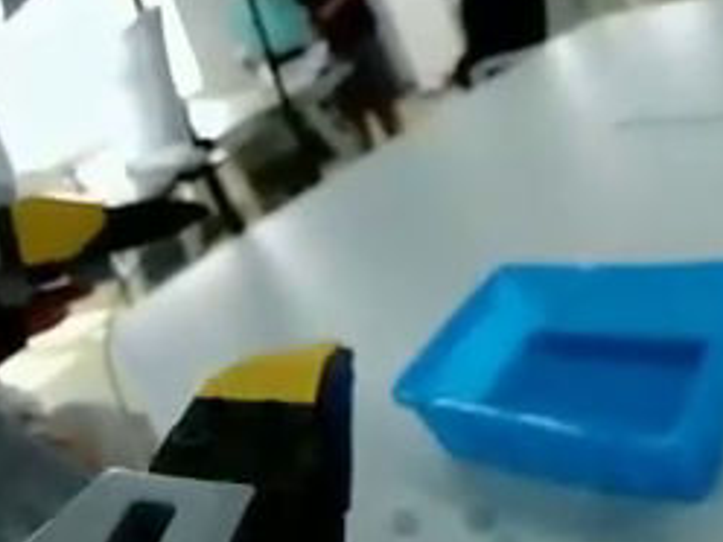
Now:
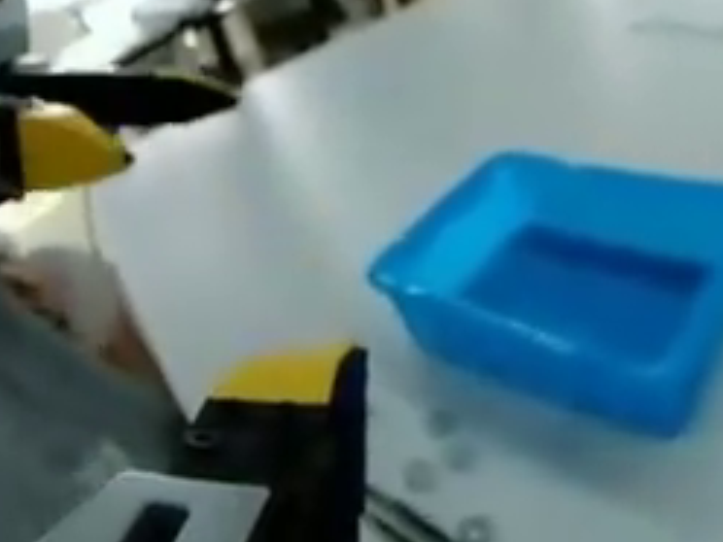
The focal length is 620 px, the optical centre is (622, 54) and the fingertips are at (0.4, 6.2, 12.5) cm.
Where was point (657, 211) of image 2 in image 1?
[655, 297]
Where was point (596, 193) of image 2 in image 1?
[596, 290]
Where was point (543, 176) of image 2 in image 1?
[545, 282]
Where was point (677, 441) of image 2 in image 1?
[701, 506]
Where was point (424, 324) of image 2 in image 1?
[452, 433]
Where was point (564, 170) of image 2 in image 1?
[564, 273]
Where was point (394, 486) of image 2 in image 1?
out of view
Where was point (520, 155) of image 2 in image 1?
[520, 266]
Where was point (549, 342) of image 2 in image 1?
[569, 430]
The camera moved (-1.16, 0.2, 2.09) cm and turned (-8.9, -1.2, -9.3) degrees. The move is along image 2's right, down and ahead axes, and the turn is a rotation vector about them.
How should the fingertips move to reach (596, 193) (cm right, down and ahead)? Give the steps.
In image 1: (596, 290)
Lens distortion: too large to triangulate
Estimated depth ~ 33.6 cm
Right of the camera ~ -1.4 cm
Down from the camera ~ 7.7 cm
From the fingertips = (right, down, depth) - fingertips = (-1.4, 7.7, 33.6) - (0.4, 6.2, 12.5) = (-1.8, 1.5, 21.1) cm
Would closing now pinch that exact spot? no
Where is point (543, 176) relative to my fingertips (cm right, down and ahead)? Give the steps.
In image 1: (545, 282)
Lens distortion: too large to triangulate
Estimated depth ~ 35.1 cm
Right of the camera = (x - centre x) * depth / focal length = (543 - 622) * 35.1 / 620 = -4.5 cm
Down from the camera = (y - centre y) * depth / focal length = (176 - 54) * 35.1 / 620 = 6.9 cm
From the fingertips = (right, down, depth) - fingertips = (-4.5, 6.9, 35.1) - (0.4, 6.2, 12.5) = (-4.9, 0.7, 22.6) cm
Would closing now pinch that exact spot? no
